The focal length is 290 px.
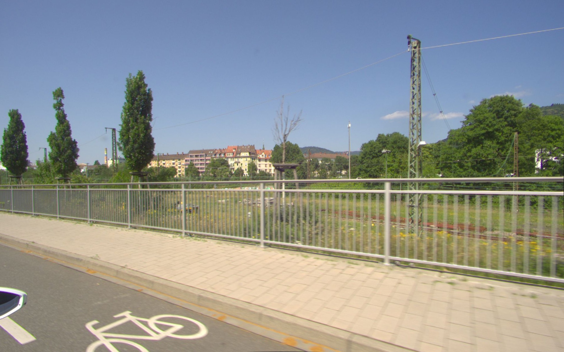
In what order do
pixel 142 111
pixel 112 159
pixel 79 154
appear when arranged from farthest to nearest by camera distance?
pixel 112 159
pixel 79 154
pixel 142 111

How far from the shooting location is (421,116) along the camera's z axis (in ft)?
58.7

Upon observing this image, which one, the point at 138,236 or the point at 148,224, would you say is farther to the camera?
the point at 148,224

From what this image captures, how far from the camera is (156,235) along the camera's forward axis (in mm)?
7365

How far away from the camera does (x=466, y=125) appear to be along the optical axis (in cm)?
7147

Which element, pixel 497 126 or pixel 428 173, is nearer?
pixel 497 126

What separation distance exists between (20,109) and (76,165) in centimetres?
839

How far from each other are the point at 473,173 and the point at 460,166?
488 centimetres

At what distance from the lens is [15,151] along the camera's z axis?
18905 mm

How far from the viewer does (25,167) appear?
764 inches

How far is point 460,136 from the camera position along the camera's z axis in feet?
235

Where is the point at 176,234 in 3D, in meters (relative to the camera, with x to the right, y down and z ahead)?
(-2.70, 1.31, 7.37)

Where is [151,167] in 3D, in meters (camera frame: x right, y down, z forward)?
(-5.92, -0.60, 13.00)

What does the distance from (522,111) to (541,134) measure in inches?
325

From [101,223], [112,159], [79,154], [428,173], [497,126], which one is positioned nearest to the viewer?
[101,223]

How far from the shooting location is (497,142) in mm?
67632

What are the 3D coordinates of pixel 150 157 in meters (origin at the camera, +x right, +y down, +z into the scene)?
(-5.38, -0.93, 11.78)

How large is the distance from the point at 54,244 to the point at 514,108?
285 feet

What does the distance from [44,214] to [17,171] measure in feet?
31.4

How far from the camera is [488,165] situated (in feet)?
224

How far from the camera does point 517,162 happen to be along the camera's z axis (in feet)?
185

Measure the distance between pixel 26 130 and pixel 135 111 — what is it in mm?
14185

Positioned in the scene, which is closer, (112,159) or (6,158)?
(6,158)
